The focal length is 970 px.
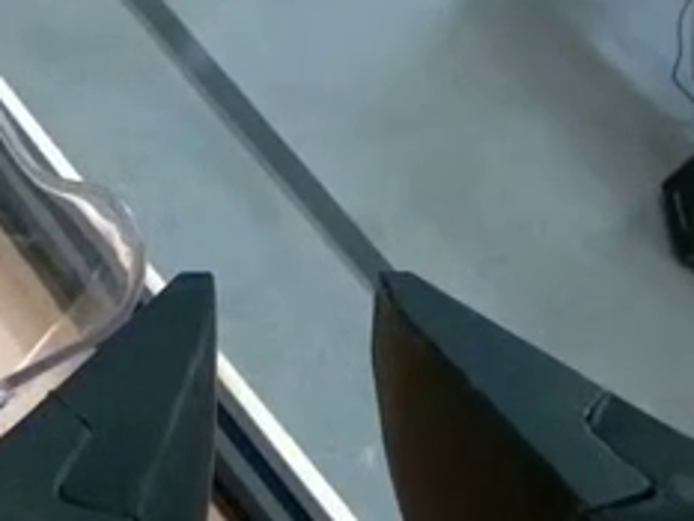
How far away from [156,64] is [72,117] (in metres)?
0.237

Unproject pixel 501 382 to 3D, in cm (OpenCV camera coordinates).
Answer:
(1.2, 1.0, 8.2)

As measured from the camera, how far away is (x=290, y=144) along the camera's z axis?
1755 mm

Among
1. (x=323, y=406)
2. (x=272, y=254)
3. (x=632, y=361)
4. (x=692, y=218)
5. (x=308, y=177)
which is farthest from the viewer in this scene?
(x=692, y=218)

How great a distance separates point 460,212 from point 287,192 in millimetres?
389

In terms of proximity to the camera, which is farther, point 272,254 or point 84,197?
point 272,254

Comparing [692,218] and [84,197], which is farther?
[692,218]

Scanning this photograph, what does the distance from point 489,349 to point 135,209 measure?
1.426 m

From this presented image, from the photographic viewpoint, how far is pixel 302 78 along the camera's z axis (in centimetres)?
188.9

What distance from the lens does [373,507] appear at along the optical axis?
1385 mm

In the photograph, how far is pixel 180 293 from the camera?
0.098m

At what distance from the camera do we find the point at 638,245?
214.8 centimetres

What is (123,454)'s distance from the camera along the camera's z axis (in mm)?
66

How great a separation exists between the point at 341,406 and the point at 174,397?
1.405 meters

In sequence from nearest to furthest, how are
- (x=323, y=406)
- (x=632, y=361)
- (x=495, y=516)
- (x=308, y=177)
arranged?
(x=495, y=516) < (x=323, y=406) < (x=308, y=177) < (x=632, y=361)

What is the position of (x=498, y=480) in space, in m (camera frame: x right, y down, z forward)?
(0.011, 0.016, 0.078)

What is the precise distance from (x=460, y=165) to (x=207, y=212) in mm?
645

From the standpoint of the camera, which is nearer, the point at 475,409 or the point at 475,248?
the point at 475,409

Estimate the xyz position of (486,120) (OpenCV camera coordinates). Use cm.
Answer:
(29.8, -30.9, 214.8)

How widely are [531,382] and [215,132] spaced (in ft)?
5.309

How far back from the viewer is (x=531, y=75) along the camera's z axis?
2368 mm

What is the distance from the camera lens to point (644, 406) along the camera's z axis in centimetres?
185.0

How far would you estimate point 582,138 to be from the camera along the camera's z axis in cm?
231.1
